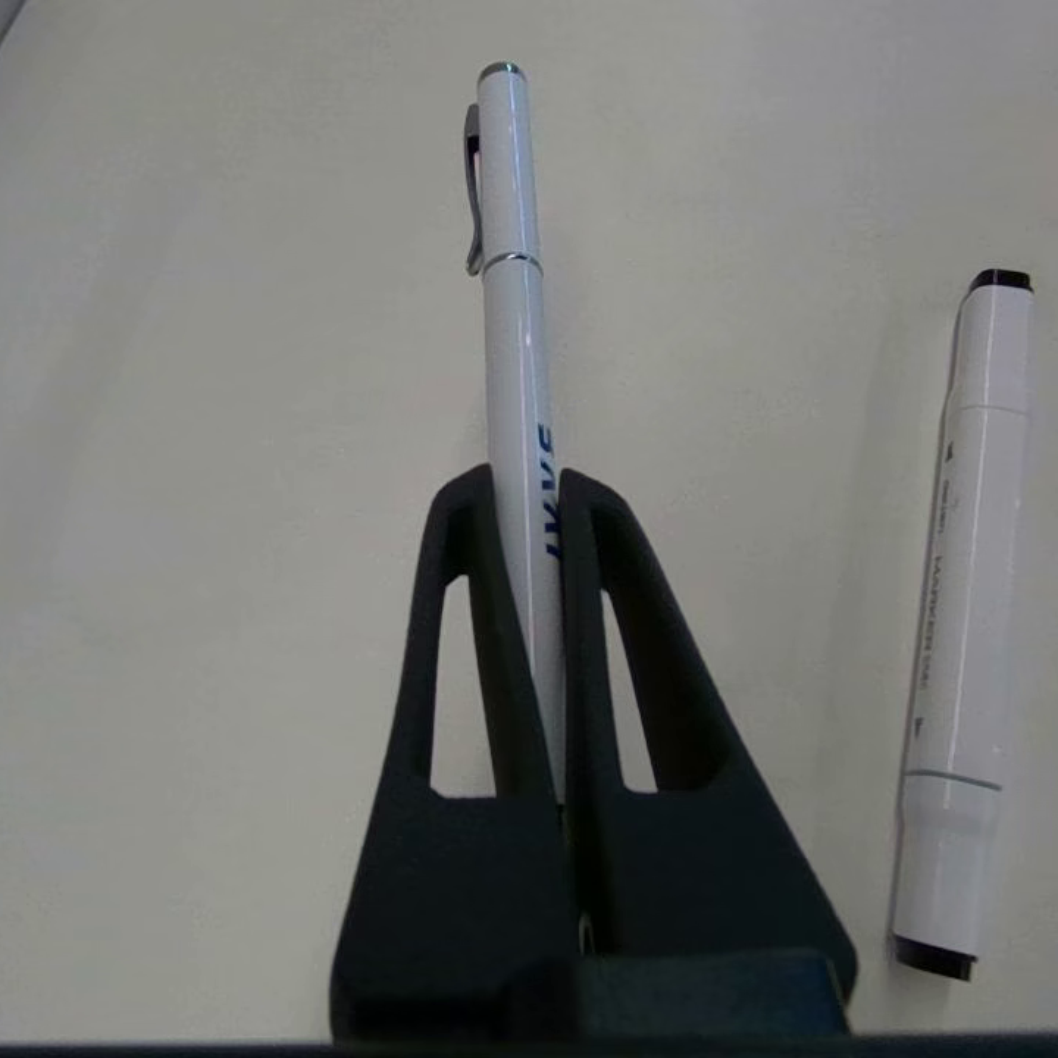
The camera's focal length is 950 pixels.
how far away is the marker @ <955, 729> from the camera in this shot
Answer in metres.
0.187m
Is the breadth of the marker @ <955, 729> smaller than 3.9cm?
Yes
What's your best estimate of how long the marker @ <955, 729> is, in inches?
5.9in
